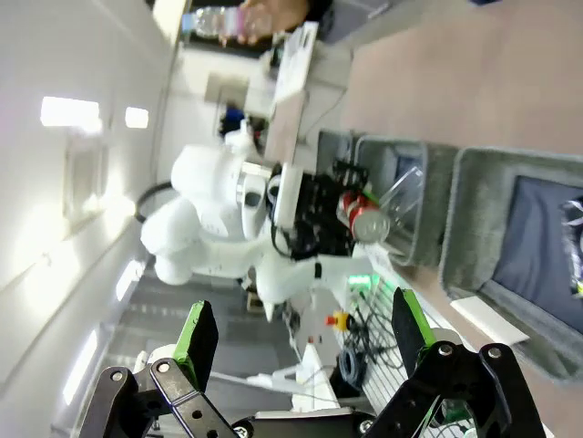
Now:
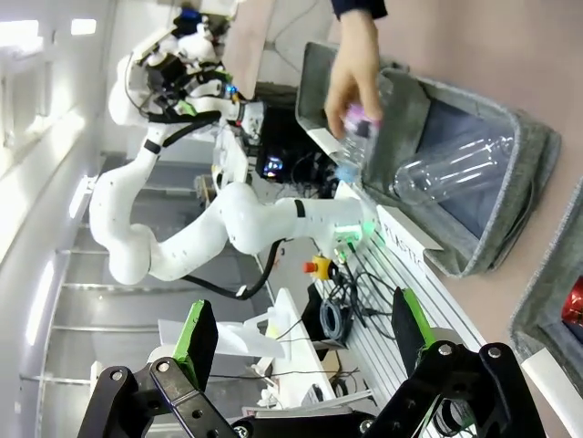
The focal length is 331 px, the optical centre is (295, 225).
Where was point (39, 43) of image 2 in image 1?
[99, 127]
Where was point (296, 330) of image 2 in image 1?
[319, 377]
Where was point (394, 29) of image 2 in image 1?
[377, 113]
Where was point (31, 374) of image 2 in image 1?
[63, 426]
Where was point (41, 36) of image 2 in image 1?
[100, 120]
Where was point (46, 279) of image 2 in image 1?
[88, 346]
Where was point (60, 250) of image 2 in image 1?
[105, 324]
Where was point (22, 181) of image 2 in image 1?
[75, 251]
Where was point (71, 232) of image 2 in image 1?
[117, 313]
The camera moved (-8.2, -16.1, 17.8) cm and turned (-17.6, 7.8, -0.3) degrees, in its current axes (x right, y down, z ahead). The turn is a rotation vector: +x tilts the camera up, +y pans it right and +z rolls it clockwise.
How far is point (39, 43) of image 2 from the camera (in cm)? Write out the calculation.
Match in image 1: (99, 127)
Lens distortion: too large to triangulate
Depth ~ 210.9 cm
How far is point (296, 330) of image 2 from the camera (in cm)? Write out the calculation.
Match in image 1: (319, 377)
Lens distortion: too large to triangulate
Depth ~ 105.1 cm
